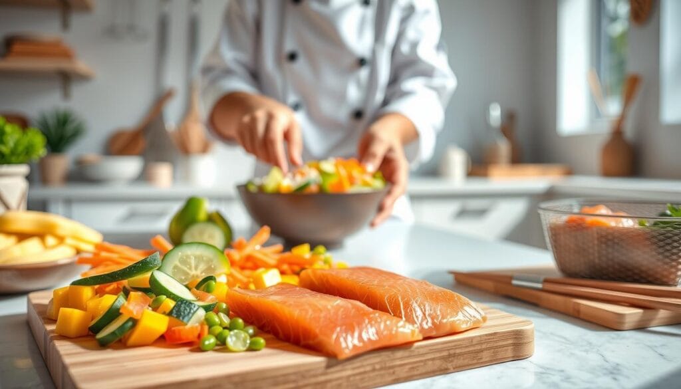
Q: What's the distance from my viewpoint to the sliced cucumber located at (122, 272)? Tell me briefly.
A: 886 millimeters from the camera.
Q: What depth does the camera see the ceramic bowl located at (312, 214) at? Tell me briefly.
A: Roughly 1275 millimeters from the viewpoint.
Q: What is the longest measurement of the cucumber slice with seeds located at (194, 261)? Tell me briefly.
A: 67 millimeters, roughly.
